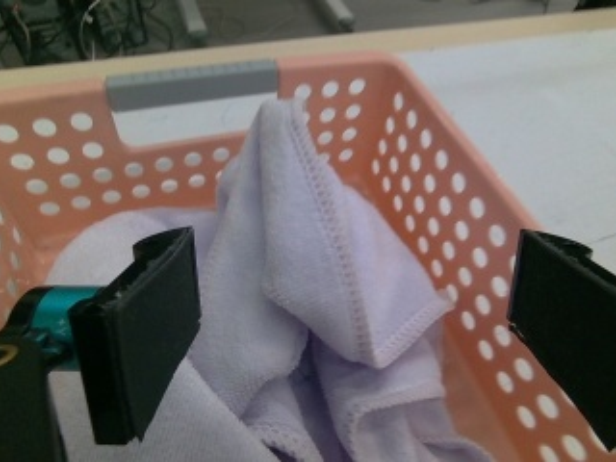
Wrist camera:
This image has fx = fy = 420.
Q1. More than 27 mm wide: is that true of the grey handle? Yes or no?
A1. No.

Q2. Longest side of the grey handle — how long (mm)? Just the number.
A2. 80

